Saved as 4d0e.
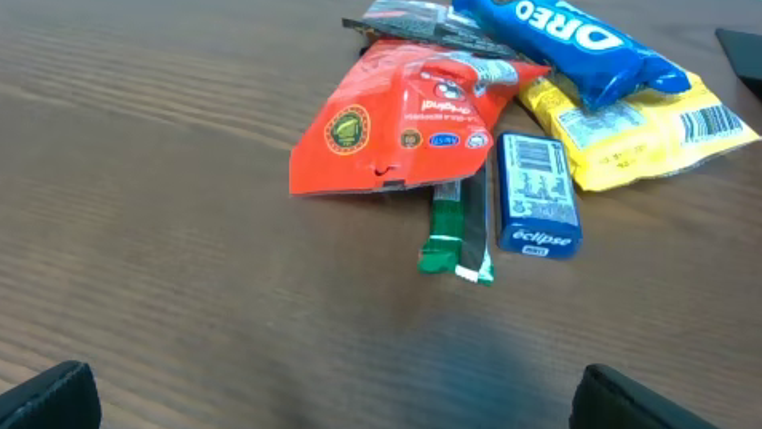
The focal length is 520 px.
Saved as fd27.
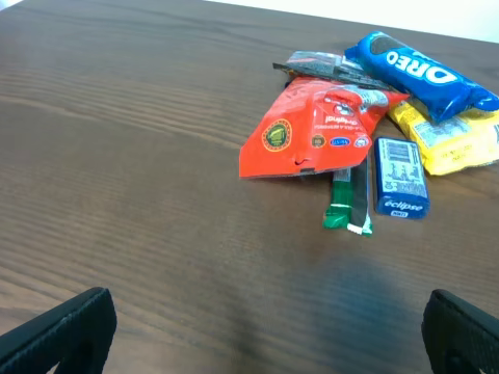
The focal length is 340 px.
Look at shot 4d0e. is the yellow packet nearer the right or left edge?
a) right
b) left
a) right
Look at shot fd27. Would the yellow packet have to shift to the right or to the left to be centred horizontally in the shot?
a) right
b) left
b) left
